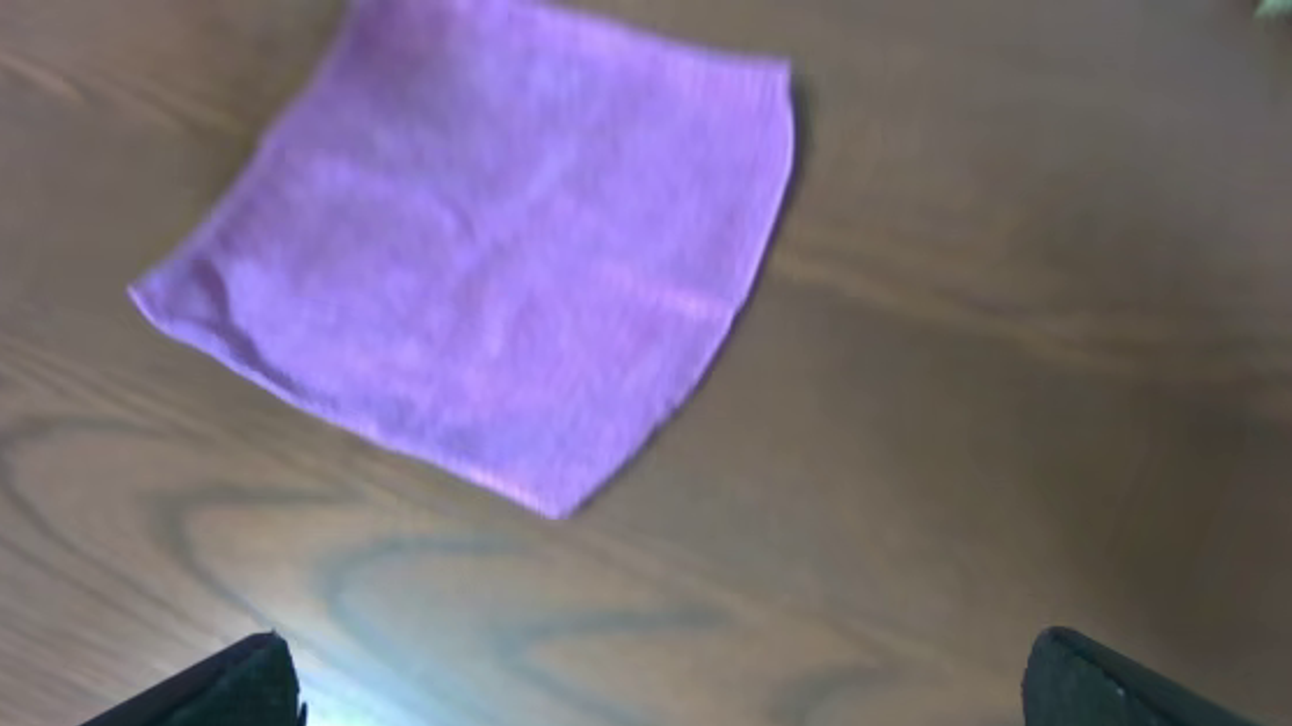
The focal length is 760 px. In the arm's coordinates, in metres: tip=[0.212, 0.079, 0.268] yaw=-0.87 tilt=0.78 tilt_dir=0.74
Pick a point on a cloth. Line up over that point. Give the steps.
Cloth: pixel (467, 265)
Where the gripper would land: (678, 687)
Offset right in the image ~ -0.118 m
Offset up in the image ~ 0.225 m
Image right, in the arm's axes = (cos(yaw), sin(yaw)) = (cos(-0.87), sin(-0.87)) = (0.645, -0.764)
Image up, in the arm's axes = (-sin(yaw), cos(yaw)) = (0.764, 0.645)
Move = offset right * image right + offset up * image up = -0.118 * (0.645, -0.764) + 0.225 * (0.764, 0.645) = (0.096, 0.235) m
Goal = tip + move = (0.212, 0.079) + (0.096, 0.235) = (0.308, 0.314) m
Distance to move = sqrt(0.096**2 + 0.235**2) = 0.254 m
Lined up to begin with (within 0.02 m)? 0.254 >= 0.02, so no
